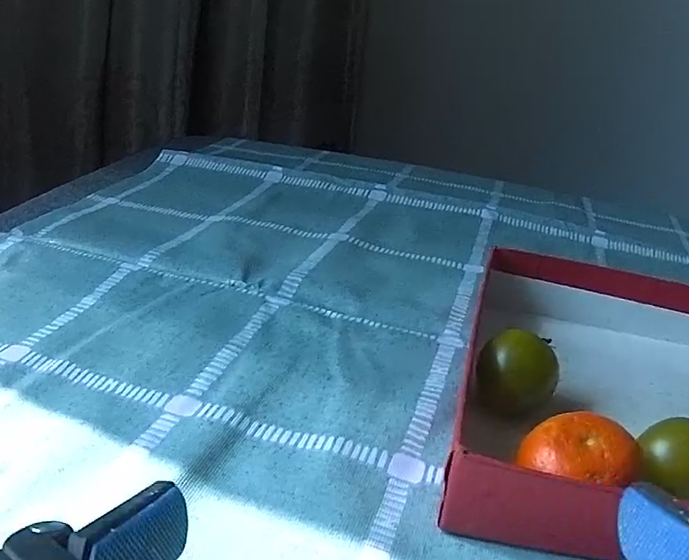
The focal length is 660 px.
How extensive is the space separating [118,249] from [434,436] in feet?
0.772

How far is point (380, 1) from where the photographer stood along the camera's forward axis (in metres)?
1.263

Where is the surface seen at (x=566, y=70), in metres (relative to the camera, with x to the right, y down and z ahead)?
(0.404, -0.396, 1.135)

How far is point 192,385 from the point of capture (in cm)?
26.6

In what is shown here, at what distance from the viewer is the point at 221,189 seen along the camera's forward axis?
520 mm

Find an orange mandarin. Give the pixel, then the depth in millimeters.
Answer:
[578,447], 196 millimeters

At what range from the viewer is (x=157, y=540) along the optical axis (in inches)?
4.57

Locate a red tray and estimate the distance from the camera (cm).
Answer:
(535, 514), 18.7 cm

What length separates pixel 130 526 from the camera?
108 mm

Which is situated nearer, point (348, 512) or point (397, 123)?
point (348, 512)

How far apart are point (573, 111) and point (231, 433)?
1.092 metres

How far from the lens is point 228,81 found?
985mm

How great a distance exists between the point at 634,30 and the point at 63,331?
110.5cm

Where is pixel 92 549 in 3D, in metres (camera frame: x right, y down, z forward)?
(-0.042, 0.043, 0.095)

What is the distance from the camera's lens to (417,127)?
4.306 ft

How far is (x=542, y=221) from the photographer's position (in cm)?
50.5

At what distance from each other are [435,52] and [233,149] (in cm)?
72.4

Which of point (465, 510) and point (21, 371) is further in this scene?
point (21, 371)

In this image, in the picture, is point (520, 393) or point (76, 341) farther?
point (76, 341)
